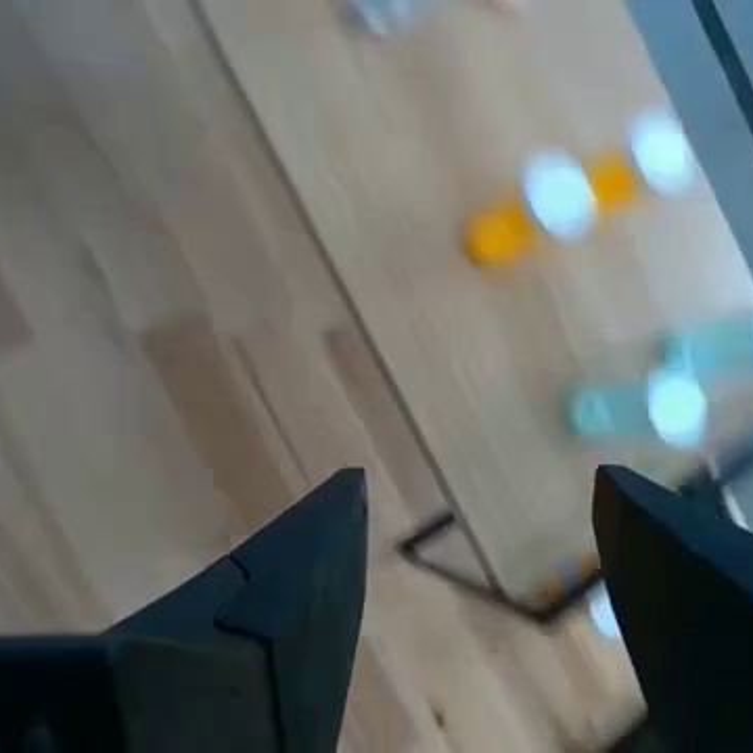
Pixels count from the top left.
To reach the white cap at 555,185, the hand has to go right.
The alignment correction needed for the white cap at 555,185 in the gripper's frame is 1.3 in to the right and 1.4 in up.
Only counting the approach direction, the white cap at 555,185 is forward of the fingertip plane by 5.6 in.
